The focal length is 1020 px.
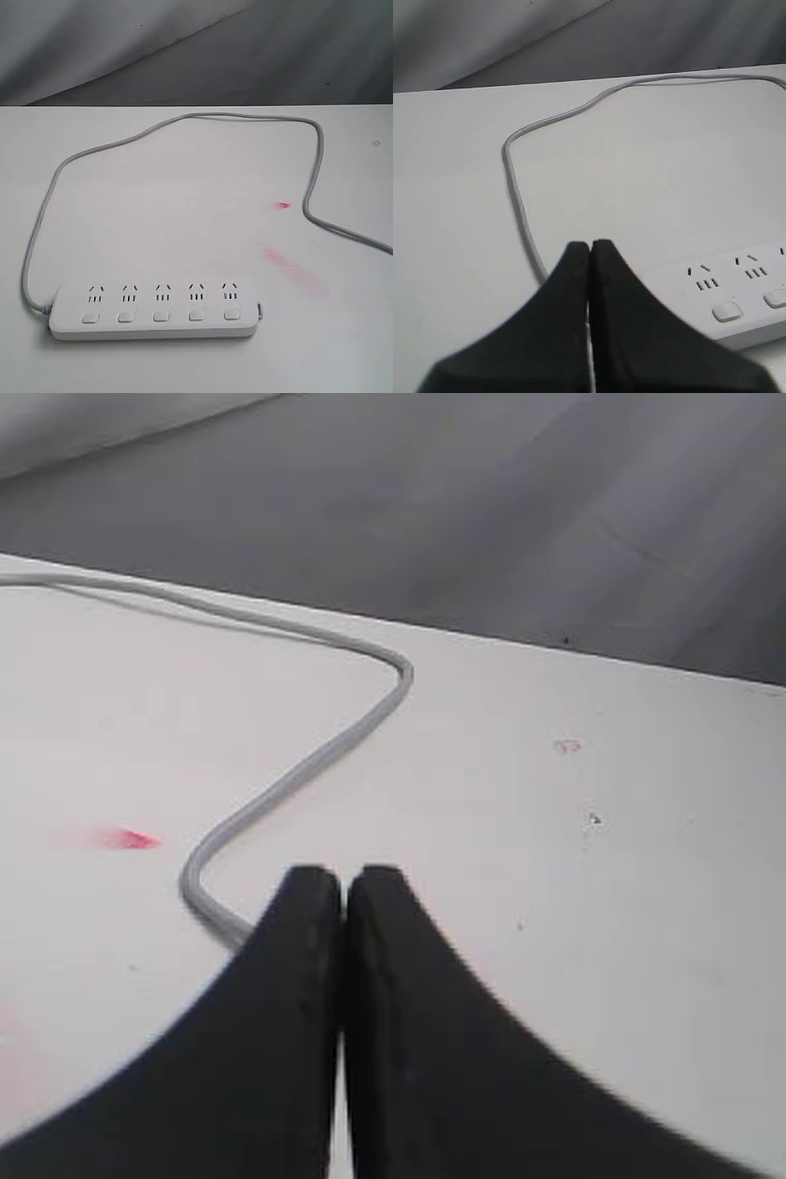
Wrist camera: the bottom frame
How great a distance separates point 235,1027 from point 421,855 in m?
0.372

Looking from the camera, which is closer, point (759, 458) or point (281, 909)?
point (281, 909)

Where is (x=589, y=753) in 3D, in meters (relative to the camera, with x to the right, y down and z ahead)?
(0.103, -0.017, 0.546)

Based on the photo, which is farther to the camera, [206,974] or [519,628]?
[519,628]

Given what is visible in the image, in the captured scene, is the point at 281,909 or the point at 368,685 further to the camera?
the point at 368,685

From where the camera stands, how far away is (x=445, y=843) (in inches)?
18.17

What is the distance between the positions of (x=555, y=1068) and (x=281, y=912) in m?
0.035

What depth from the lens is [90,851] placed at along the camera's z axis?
0.422 metres

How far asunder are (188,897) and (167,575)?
1.957 ft

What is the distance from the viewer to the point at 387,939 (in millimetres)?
98

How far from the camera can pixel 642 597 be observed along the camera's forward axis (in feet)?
2.946

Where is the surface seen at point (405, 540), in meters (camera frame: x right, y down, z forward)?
(0.010, -0.218, 0.894)

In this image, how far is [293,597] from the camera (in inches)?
36.71

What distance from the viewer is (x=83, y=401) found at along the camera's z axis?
851 mm

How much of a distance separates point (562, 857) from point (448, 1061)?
0.395 metres

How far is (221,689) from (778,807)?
293 mm

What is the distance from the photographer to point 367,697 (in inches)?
22.29

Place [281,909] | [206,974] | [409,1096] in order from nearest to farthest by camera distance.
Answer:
[409,1096]
[281,909]
[206,974]

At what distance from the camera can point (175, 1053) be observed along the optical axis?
7.6 centimetres

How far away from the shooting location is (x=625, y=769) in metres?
0.537

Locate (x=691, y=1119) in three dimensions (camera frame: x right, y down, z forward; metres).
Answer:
(0.097, 0.109, 0.356)

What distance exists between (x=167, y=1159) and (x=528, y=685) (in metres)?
0.561

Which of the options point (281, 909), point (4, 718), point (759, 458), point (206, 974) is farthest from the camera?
point (759, 458)
